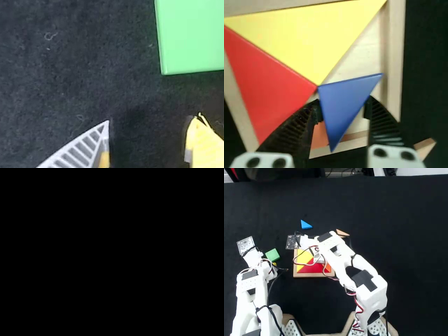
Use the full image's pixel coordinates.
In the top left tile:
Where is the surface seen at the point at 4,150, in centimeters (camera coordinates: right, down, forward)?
(-4.9, 3.1, 13.6)

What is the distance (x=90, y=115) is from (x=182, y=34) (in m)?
0.06

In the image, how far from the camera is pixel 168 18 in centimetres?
12.3

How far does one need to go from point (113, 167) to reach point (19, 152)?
0.04 m

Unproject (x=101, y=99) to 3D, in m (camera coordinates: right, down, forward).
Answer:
(-0.005, 0.007, 0.134)

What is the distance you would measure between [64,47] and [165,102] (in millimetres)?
53

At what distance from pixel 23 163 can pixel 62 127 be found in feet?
0.08

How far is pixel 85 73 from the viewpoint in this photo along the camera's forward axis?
0.13 m

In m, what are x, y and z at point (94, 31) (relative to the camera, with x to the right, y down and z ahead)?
(-0.008, -0.024, 0.133)

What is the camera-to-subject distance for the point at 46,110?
0.442 feet

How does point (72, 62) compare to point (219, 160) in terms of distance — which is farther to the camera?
point (72, 62)

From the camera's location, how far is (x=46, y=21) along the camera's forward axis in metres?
0.13

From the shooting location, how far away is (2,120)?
136 millimetres

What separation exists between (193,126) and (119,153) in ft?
0.12

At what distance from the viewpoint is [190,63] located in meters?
0.12

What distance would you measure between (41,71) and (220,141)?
3.27 inches

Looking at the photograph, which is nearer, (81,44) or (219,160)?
(219,160)

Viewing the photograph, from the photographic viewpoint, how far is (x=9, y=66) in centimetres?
13.4

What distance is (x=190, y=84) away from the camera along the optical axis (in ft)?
0.44

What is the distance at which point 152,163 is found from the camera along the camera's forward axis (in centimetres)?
13.5
